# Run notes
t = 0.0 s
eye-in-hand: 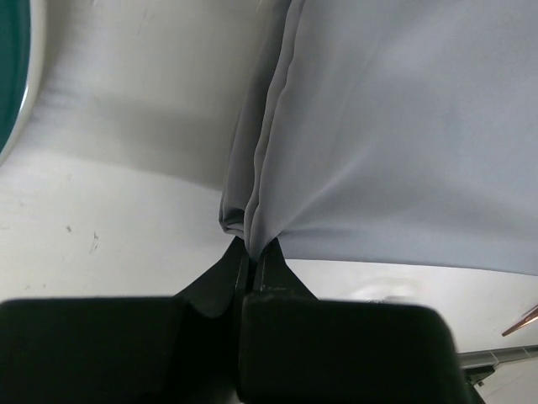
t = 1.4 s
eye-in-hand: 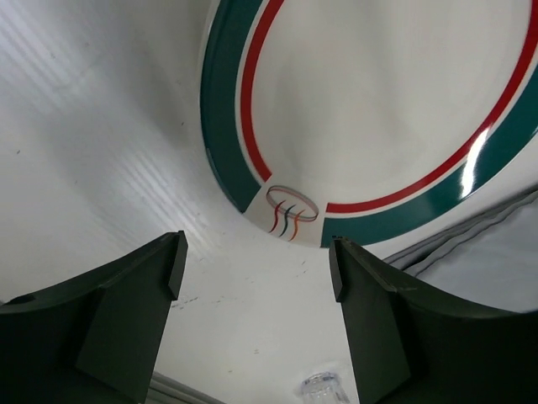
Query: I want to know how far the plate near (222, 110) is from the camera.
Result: approx. 14.2 cm
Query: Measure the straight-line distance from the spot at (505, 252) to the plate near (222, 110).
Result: approx. 32.8 cm
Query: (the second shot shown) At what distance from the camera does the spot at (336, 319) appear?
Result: approx. 32.8 cm
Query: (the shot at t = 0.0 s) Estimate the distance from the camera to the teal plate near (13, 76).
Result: approx. 10.4 cm
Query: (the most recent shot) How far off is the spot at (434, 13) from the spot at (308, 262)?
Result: approx. 17.5 cm
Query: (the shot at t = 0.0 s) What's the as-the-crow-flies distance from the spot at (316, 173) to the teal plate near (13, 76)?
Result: approx. 12.5 cm
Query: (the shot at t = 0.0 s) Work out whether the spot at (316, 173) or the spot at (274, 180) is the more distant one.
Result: the spot at (316, 173)
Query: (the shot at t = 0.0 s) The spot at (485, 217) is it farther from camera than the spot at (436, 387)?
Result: yes
